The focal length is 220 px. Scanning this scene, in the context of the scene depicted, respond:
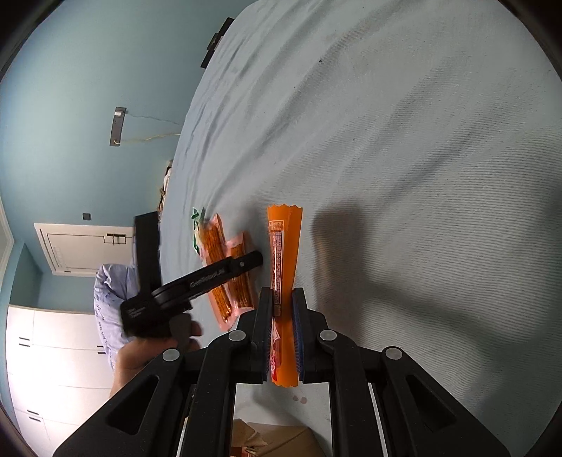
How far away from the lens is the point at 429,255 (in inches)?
4.68

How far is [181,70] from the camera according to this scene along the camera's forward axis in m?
1.099

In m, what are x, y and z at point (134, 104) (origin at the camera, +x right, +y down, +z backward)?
(-1.097, -1.004, -1.139)

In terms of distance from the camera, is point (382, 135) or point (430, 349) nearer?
point (430, 349)

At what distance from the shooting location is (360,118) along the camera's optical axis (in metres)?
0.160

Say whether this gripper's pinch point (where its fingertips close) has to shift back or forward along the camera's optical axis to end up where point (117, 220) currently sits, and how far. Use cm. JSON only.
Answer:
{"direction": "forward", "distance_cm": 164.2}

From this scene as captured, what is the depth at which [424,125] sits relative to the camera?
0.115m

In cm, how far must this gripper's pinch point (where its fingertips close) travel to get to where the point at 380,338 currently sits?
8.2

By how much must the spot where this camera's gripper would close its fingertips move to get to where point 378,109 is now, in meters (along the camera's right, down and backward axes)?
(0.078, -0.143, -0.016)

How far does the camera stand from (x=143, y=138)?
1370 mm

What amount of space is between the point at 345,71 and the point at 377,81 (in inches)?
1.80

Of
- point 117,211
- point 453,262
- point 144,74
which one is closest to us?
point 453,262

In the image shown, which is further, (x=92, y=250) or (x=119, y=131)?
(x=92, y=250)

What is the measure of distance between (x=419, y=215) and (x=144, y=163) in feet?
6.462

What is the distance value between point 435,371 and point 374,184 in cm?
14.5

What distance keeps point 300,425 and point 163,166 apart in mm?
1938

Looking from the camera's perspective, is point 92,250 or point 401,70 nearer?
point 401,70

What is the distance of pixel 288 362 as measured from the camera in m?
0.103

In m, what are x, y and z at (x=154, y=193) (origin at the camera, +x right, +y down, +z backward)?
(-1.162, -0.425, -1.750)

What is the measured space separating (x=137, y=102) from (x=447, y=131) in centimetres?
183.6

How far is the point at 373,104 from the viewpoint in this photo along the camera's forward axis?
149mm

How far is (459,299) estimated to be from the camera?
98 millimetres

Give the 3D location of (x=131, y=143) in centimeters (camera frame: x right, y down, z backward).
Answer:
(-120.5, -77.1, -135.4)

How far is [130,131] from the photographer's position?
4.183ft

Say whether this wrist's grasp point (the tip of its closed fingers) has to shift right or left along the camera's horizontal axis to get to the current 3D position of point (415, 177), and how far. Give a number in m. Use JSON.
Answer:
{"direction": "right", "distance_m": 0.090}

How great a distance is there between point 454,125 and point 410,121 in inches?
1.42

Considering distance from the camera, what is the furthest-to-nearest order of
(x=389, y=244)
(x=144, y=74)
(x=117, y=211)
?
(x=117, y=211), (x=144, y=74), (x=389, y=244)
